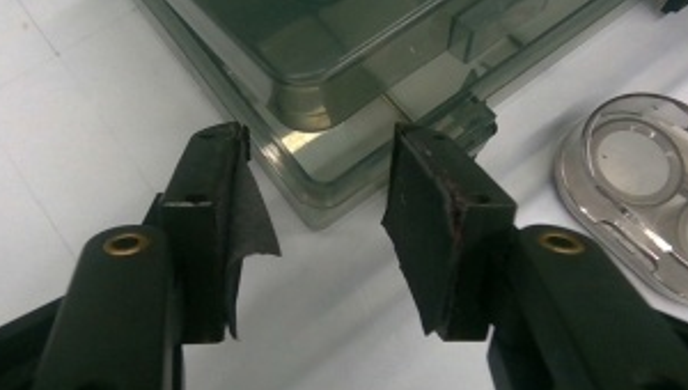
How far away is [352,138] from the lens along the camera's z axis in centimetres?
15.7

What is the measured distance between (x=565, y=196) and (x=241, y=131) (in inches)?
3.84

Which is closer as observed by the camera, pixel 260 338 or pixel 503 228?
pixel 503 228

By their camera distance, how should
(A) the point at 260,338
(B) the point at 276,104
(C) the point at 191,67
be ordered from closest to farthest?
(B) the point at 276,104 → (A) the point at 260,338 → (C) the point at 191,67

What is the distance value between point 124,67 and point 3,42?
0.044 m

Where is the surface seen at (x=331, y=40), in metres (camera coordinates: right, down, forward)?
(-0.003, -0.035, 0.115)

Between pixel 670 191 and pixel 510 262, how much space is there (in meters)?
0.088

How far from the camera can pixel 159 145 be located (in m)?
0.151

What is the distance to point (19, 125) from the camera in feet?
0.488

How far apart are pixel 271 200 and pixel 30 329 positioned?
8.7cm

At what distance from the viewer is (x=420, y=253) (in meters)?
0.096

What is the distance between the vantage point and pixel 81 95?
0.154 m

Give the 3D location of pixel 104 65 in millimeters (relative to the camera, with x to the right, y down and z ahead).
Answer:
(-80, -43, 159)

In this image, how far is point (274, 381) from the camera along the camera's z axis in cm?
13.1

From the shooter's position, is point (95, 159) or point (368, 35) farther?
point (95, 159)

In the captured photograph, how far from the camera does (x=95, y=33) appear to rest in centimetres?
16.2

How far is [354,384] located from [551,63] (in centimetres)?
12.1

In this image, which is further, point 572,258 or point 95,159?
point 95,159

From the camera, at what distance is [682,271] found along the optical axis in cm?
13.7

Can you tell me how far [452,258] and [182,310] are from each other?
0.146 ft

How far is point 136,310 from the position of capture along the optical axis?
0.060m

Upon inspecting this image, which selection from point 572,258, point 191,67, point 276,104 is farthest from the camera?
point 191,67

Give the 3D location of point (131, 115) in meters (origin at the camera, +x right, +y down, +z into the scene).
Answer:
(-0.068, -0.025, 0.153)
